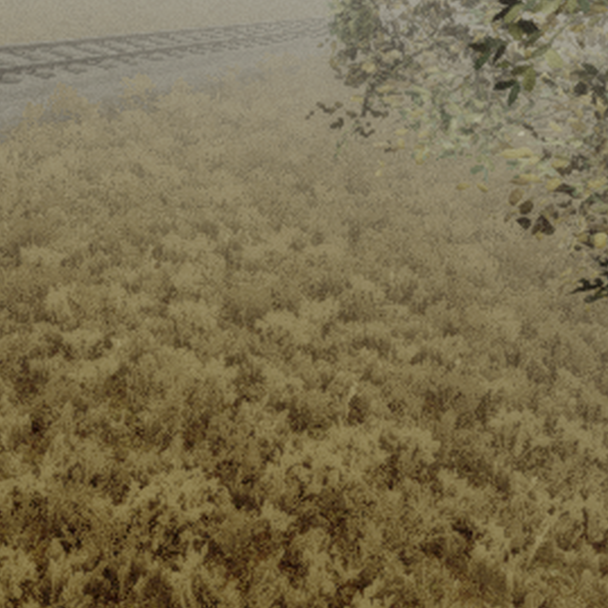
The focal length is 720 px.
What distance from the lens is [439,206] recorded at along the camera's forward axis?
13909mm

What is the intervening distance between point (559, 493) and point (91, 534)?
420 cm

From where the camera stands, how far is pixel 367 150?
55.8 feet

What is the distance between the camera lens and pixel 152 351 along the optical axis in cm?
851

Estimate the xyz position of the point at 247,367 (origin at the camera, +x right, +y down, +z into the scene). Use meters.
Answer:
(-0.66, 0.69, 8.82)

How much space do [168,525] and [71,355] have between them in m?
3.04

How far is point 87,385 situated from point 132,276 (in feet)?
8.30

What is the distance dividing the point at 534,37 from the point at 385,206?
7552 millimetres

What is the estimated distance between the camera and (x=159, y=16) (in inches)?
1134

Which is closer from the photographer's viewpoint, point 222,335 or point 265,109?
point 222,335

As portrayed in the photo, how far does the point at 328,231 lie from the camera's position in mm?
12101

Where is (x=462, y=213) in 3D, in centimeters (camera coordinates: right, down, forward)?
(299, -177, 1338)

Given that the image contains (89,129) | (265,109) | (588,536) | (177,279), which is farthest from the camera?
(265,109)

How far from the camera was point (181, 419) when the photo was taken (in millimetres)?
7209

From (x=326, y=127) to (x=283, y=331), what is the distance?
34.8 ft

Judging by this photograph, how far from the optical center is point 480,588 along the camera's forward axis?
6.65 meters

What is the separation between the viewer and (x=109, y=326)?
29.1 ft

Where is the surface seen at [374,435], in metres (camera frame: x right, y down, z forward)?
(0.69, 1.21, 7.19)

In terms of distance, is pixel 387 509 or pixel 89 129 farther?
pixel 89 129

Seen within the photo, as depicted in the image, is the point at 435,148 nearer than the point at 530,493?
No

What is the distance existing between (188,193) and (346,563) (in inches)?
278

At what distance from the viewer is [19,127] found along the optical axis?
44.3 feet

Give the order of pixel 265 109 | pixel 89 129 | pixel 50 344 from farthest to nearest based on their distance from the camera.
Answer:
pixel 265 109
pixel 89 129
pixel 50 344
